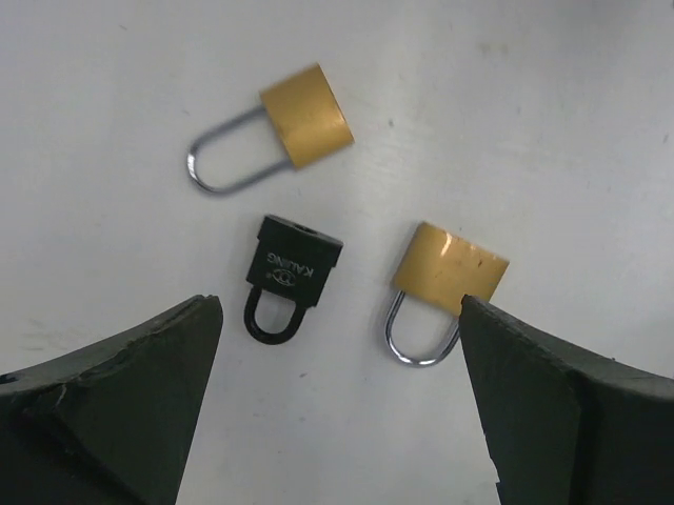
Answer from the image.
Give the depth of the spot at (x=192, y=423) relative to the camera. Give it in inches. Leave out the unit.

4.9

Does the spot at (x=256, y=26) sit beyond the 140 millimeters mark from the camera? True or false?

True.

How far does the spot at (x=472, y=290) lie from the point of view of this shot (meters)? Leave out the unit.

0.287

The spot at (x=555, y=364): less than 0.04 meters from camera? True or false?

False.

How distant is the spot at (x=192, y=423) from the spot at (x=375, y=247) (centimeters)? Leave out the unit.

19.8

